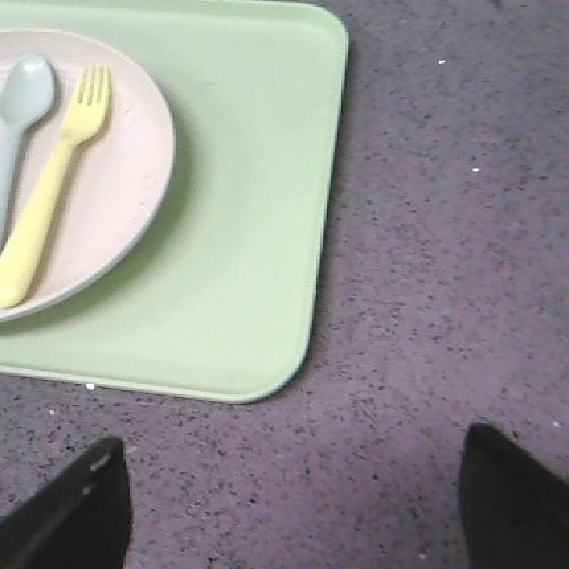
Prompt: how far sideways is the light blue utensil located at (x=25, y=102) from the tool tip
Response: That's 160 mm to the left.

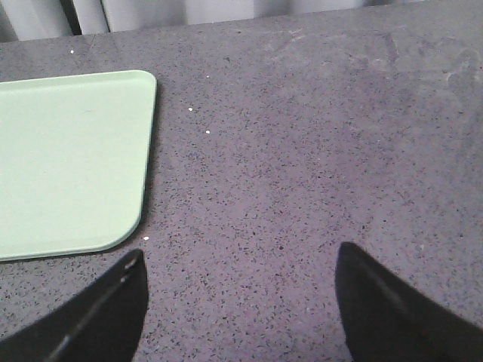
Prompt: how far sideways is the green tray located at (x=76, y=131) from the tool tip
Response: That's 189 mm to the left.

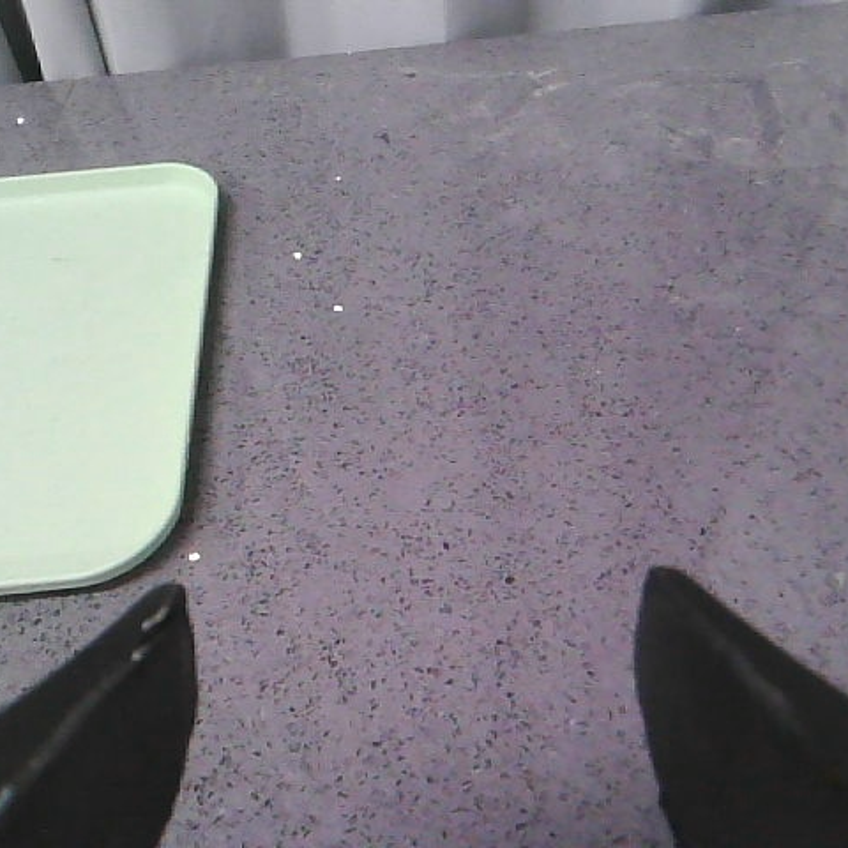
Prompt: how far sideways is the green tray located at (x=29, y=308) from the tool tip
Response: That's 190 mm to the left.

